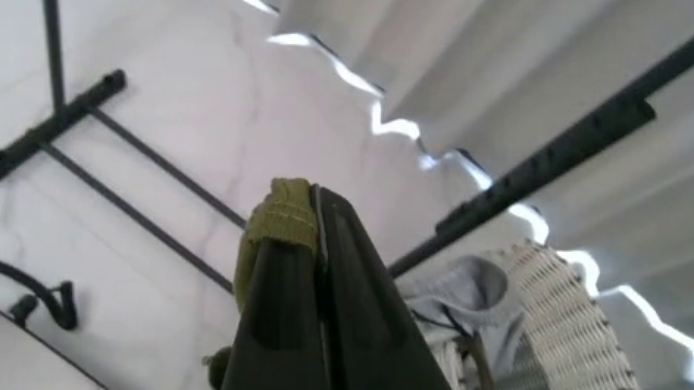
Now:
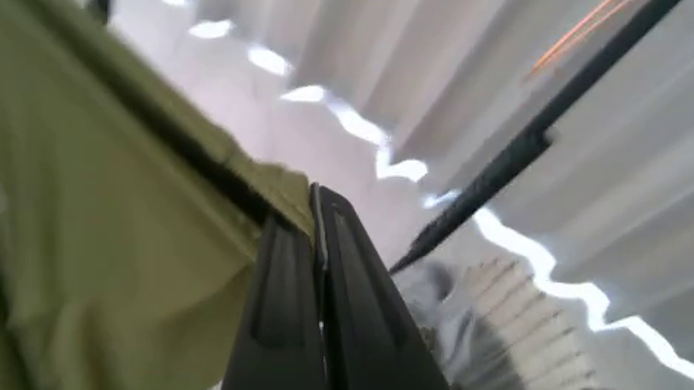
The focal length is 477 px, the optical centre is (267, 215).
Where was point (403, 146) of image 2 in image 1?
[401, 102]
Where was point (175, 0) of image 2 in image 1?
out of view
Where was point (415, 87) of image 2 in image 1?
[418, 35]
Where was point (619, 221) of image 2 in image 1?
[630, 188]
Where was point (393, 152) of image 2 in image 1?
[387, 110]
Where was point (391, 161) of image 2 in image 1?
[385, 119]
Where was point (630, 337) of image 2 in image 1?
[625, 306]
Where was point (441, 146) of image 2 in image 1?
[444, 103]
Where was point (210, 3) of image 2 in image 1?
out of view
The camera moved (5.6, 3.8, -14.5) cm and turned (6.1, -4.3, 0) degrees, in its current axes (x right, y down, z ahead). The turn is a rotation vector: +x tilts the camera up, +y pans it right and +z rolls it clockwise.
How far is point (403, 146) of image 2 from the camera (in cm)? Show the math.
Same point in image 1: (401, 102)
Lens distortion: small
Corrected for the turn = (401, 102) rotated by (-6.1, 4.3, 0) degrees = (438, 152)
Shift in x = 438 - 403 = 35 px
Pixels from centre = 438 - 267 = 171 px
Depth = (focal length * move right - pixels from centre * move ahead) / shift = (477 * 5.6 - 171 * (-14.5)) / 35 = (2671.2 - (-2479.5)) / 35 = 5150.7 / 35 = 147.2 cm
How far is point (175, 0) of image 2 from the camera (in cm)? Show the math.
Same point in image 1: out of view, so can't triangulate
Depth ~ 172.9 cm
